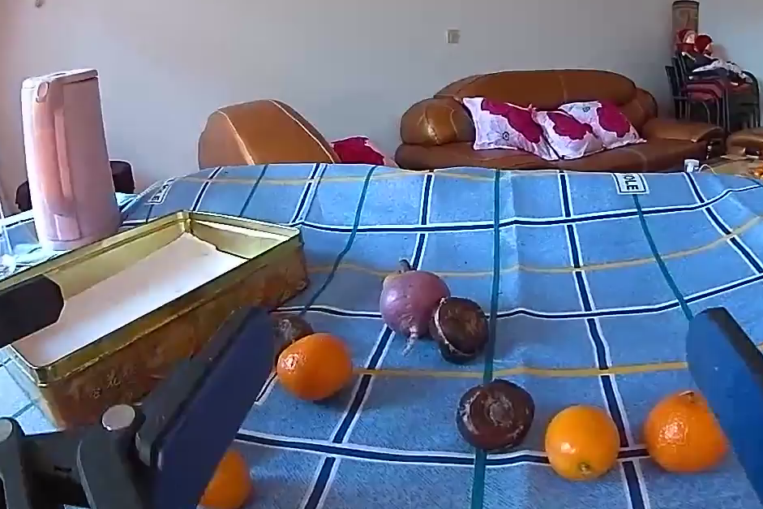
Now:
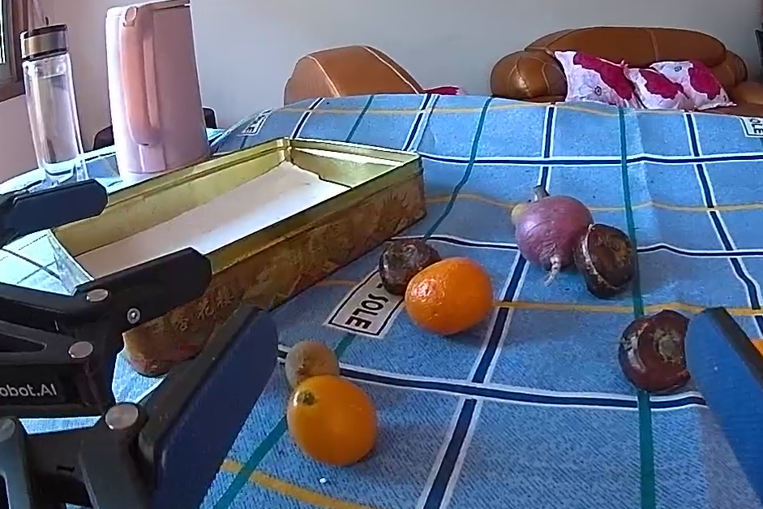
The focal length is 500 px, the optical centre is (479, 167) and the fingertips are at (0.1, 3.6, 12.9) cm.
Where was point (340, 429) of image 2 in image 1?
[221, 482]
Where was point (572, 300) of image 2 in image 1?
[428, 367]
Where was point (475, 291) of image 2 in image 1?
[335, 363]
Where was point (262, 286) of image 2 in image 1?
[160, 359]
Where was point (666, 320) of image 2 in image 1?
[497, 388]
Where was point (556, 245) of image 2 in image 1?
[413, 317]
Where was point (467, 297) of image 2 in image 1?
[328, 369]
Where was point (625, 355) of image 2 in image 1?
[461, 419]
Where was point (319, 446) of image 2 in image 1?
[206, 496]
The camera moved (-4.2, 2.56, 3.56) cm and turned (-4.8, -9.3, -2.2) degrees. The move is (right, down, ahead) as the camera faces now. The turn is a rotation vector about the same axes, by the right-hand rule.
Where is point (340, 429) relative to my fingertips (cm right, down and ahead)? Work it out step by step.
In image 1: (221, 482)
Lens distortion: too large to triangulate
Depth by eye ≈ 16.1 cm
Right of the camera ≈ -5.1 cm
Down from the camera ≈ 9.7 cm
From the fingertips = (right, down, depth) - fingertips = (-5.1, 9.7, 16.1) - (0.1, 3.6, 12.9) = (-5.2, 6.1, 3.2) cm
Between the fingers? no
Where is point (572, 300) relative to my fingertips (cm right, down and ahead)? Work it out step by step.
In image 1: (428, 367)
Lens distortion: too large to triangulate
Depth by eye ≈ 28.4 cm
Right of the camera ≈ 5.5 cm
Down from the camera ≈ 7.9 cm
From the fingertips = (right, down, depth) - fingertips = (5.5, 7.9, 28.4) - (0.1, 3.6, 12.9) = (5.4, 4.3, 15.5) cm
Between the fingers? no
